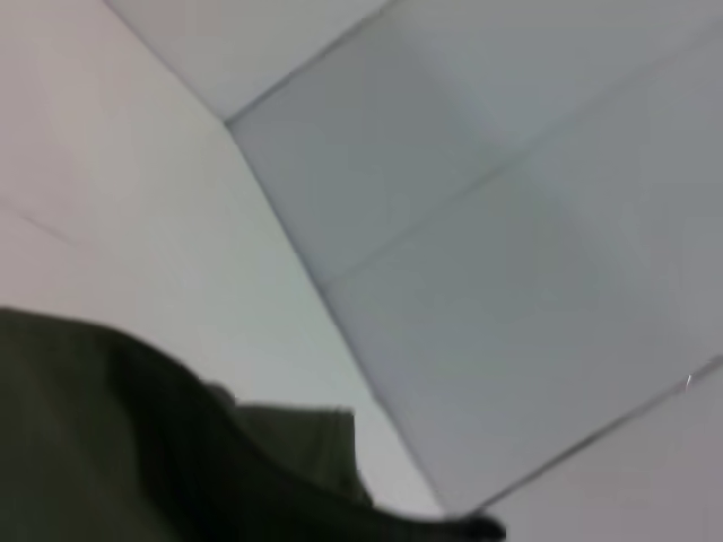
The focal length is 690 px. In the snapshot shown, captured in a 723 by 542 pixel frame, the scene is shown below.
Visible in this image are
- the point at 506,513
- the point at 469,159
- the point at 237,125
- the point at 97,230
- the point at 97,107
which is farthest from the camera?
the point at 237,125

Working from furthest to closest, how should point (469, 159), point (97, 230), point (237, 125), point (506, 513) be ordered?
point (237, 125), point (469, 159), point (506, 513), point (97, 230)

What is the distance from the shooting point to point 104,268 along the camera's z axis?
1.453ft

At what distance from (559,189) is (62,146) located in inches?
24.58

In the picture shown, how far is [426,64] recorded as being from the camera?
104.5 cm

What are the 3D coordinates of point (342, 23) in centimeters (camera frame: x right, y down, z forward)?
(-1.7, -39.9, 109.2)

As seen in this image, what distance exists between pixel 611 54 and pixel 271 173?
0.520 m

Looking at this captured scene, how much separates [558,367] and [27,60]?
2.108 ft

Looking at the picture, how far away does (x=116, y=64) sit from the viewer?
0.779 meters

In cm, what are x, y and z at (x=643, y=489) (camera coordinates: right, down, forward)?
(31.5, 23.4, 75.8)

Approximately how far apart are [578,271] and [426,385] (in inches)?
9.40

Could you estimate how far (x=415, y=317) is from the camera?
36.28 inches

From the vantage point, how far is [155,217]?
0.587m

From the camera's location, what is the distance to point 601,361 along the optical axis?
0.816 metres

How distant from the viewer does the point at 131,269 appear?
47.9 cm

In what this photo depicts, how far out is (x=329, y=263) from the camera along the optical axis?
1.000m

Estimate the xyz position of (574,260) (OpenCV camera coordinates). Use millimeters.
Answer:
(276, -19, 866)

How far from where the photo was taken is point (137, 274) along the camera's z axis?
481mm

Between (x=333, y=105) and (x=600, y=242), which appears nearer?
(x=600, y=242)

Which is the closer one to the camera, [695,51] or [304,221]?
[695,51]

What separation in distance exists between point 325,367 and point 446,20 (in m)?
0.593

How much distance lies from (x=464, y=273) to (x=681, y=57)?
1.289 feet
